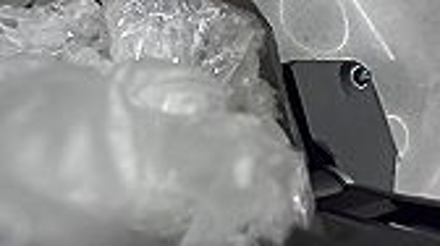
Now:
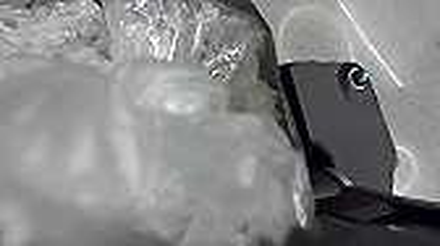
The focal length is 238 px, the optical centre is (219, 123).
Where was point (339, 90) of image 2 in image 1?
[340, 88]
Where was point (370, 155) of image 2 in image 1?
[371, 153]
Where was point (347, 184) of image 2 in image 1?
[347, 182]
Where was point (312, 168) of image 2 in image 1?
[313, 167]
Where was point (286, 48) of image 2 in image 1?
[288, 46]
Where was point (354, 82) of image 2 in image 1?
[355, 80]
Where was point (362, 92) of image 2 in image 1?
[364, 90]
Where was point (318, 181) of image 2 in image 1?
[319, 179]
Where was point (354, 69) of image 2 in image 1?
[357, 66]
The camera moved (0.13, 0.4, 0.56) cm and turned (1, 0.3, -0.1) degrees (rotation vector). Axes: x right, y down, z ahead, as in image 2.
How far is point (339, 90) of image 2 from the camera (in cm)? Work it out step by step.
Match in image 1: (340, 88)
Lens distortion: small
Corrected for the turn = (340, 88) rotated by (-1, -0.3, 0.1) degrees = (338, 93)
Shift in y = 93 - 90 = 3 px, too small to triangulate
Estimated depth ≈ 54.7 cm
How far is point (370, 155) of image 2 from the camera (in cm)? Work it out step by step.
Match in image 1: (371, 153)
Lens distortion: small
Corrected for the turn = (371, 153) rotated by (-1, -0.3, 0.1) degrees = (370, 157)
Shift in y = 157 - 155 = 2 px, too small to triangulate
Estimated depth ≈ 53.2 cm
